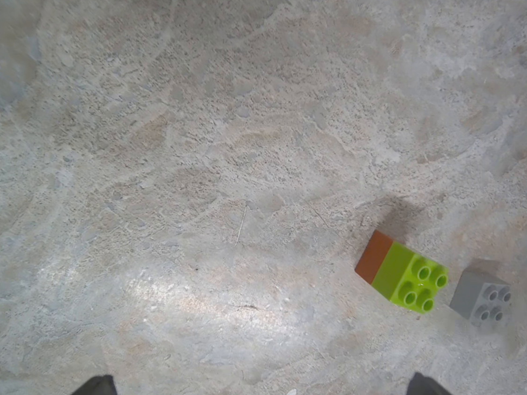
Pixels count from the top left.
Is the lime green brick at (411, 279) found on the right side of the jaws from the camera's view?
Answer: Yes
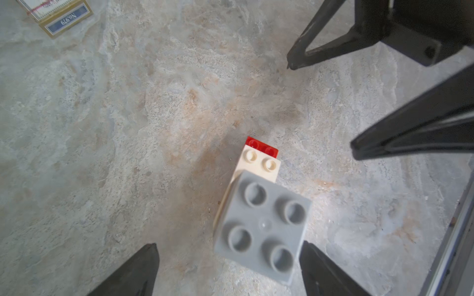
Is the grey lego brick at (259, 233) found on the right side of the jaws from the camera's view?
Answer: Yes
